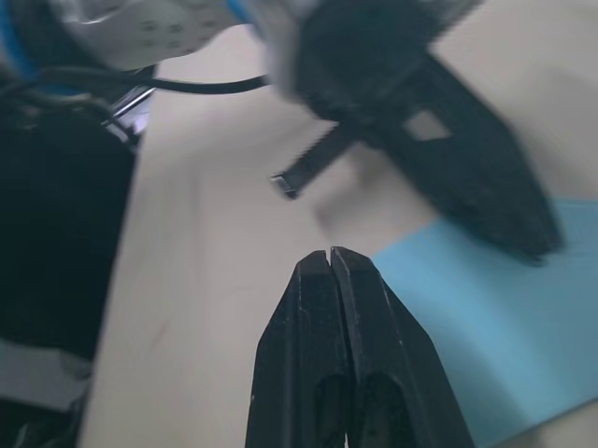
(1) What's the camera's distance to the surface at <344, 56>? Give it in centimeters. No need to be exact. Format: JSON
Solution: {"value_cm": 11}
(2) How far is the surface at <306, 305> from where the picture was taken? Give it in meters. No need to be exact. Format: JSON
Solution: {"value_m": 0.07}
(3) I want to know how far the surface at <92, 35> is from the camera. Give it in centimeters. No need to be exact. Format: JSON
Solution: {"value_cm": 18}
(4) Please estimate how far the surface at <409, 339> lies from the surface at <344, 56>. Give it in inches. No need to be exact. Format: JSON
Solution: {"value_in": 3}
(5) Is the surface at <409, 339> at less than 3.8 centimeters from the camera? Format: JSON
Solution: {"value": false}
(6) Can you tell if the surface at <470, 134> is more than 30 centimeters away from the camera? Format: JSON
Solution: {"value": false}
